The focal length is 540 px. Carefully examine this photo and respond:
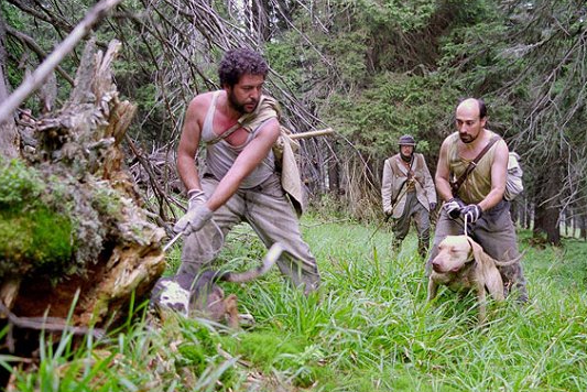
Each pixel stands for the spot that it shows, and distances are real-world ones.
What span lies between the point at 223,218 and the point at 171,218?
4.95 ft

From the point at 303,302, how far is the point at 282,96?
6.44ft

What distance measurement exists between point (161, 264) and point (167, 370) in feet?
1.70

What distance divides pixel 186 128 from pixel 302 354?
73.8 inches

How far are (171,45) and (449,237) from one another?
2.89 m

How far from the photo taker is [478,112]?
5.25 m

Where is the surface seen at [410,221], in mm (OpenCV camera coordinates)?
(1833, 406, 8429)

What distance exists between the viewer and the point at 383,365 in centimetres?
380

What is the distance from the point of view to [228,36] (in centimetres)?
460

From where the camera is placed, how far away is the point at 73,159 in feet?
8.80

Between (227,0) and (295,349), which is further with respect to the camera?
(227,0)

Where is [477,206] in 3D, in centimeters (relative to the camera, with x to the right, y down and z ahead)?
(173, 10, 502)

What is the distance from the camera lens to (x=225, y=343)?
321 cm

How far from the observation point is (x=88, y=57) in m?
2.86

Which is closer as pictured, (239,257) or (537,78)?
(239,257)

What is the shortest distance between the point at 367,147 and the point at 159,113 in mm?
5338

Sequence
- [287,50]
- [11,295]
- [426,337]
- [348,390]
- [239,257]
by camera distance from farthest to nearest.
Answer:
[287,50], [239,257], [426,337], [348,390], [11,295]

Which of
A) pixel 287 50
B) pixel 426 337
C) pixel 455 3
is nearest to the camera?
pixel 426 337

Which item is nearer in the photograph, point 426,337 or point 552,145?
point 426,337

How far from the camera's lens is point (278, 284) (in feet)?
14.8

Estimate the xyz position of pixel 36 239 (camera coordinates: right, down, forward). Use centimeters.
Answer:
(-103, 18, 224)

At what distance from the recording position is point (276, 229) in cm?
428

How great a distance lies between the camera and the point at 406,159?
862 centimetres
